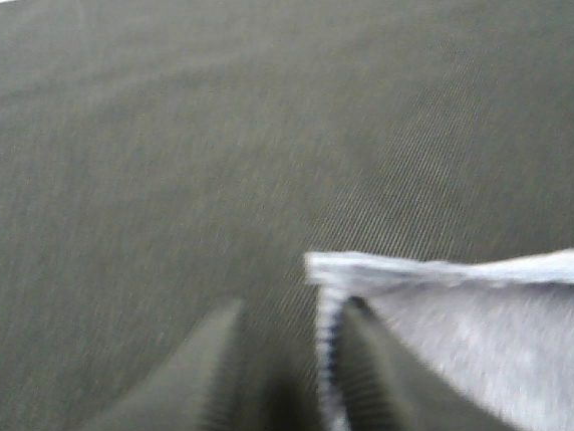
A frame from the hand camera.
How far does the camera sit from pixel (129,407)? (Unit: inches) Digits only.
2.9
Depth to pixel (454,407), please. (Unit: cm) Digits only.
7.4
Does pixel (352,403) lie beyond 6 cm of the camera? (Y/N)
Y
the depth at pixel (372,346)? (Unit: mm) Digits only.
92
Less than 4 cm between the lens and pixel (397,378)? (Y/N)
N
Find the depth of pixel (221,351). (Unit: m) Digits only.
0.092
